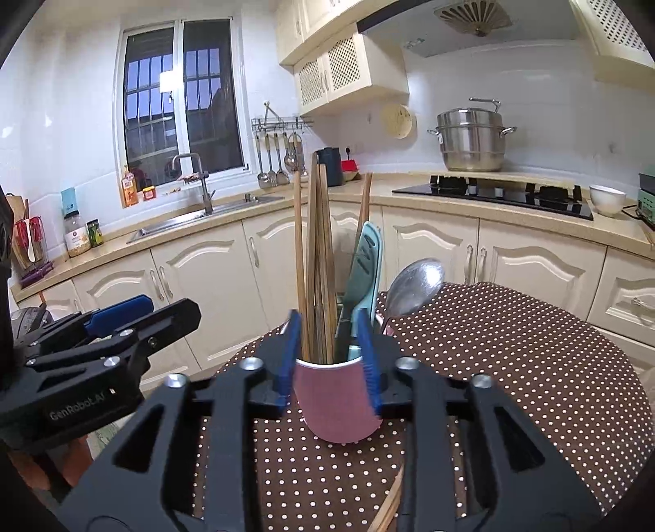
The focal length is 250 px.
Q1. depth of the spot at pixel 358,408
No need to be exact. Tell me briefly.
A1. About 6 inches.

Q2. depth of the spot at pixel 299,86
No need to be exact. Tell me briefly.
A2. About 59 inches.

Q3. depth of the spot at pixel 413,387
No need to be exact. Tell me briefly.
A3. About 3 inches.

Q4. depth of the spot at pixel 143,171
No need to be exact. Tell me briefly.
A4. About 48 inches.

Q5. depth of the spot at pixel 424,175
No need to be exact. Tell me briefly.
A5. About 51 inches.

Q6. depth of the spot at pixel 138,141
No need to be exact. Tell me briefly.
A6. About 45 inches.

